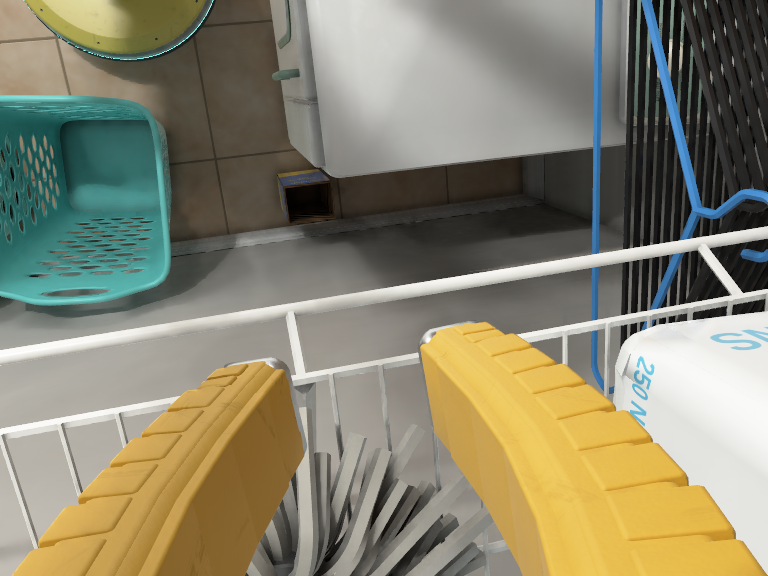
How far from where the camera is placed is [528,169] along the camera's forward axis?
2.01m

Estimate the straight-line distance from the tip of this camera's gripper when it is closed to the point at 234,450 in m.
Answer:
0.04

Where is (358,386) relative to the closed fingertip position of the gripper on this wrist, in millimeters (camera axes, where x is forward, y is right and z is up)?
(749, -31, -114)

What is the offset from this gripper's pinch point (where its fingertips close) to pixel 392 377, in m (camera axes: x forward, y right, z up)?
(0.766, 0.018, -0.103)

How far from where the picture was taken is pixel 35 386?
1.02 metres

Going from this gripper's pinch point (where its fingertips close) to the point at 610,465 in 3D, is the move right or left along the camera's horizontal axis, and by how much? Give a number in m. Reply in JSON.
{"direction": "right", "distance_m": 0.039}

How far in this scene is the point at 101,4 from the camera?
4.671ft

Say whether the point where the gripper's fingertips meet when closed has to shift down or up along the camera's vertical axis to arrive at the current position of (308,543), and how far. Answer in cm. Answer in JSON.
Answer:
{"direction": "down", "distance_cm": 8.0}

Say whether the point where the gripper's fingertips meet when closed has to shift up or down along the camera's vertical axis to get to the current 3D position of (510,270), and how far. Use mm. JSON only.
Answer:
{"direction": "up", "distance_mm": 39}

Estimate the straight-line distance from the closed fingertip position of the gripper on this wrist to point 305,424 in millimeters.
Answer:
133

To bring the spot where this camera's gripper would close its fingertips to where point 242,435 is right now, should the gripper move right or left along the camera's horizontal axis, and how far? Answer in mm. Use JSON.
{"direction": "left", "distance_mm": 24}

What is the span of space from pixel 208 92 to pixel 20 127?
502 mm

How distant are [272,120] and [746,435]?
1.74m

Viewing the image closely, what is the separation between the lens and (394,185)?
1971 mm

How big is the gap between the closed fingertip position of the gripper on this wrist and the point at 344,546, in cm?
14.9

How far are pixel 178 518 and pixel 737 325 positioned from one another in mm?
302

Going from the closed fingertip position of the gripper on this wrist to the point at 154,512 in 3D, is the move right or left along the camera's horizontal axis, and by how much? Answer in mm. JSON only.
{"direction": "left", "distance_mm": 32}

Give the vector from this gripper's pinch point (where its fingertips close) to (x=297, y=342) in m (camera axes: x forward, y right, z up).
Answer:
(0.161, -0.039, 0.000)

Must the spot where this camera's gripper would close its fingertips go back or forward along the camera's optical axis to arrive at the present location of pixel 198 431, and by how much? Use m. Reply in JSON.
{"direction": "back", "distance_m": 0.038}

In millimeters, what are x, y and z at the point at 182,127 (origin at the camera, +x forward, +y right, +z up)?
(1786, -569, 453)
